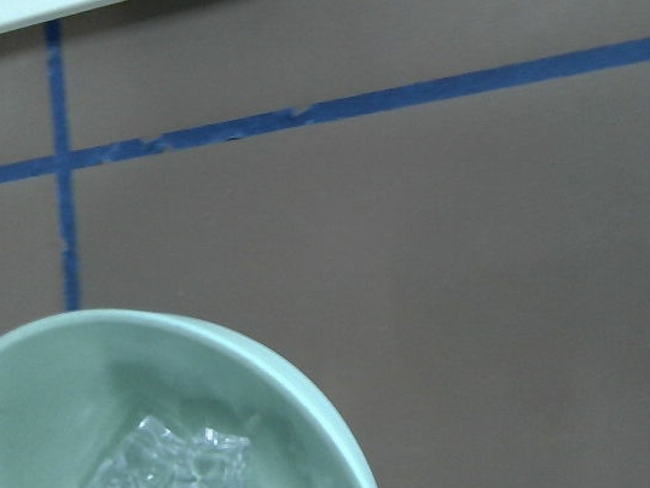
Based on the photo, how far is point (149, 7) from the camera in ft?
0.97

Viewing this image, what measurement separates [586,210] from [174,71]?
0.21 metres

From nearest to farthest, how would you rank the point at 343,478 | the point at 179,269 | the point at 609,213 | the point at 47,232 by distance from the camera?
the point at 343,478 < the point at 609,213 < the point at 179,269 < the point at 47,232

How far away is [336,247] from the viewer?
265 mm

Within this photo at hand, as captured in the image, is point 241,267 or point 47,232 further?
point 47,232

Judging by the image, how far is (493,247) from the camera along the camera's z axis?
0.812 ft

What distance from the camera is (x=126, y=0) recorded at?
298 millimetres

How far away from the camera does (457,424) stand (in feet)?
0.81

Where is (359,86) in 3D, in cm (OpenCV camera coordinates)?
(1.6, -7.5, 26.5)

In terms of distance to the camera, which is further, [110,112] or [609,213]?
[110,112]

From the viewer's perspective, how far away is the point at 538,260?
243 millimetres

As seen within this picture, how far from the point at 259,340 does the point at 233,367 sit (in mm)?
86

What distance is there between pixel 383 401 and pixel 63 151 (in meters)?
0.21

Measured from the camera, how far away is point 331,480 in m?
0.18

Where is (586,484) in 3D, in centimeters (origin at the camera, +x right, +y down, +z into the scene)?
(11.1, 10.3, 23.4)

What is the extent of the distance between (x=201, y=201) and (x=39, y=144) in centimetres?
10.2

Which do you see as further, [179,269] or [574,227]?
[179,269]

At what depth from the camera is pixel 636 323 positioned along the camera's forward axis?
0.762 ft

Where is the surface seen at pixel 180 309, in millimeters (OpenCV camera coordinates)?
(-73, 33, 283)

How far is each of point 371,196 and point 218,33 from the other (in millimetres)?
115

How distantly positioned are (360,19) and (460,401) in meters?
0.18

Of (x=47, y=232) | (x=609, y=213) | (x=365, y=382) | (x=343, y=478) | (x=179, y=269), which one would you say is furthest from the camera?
(x=47, y=232)

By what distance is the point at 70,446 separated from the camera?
18.9 centimetres
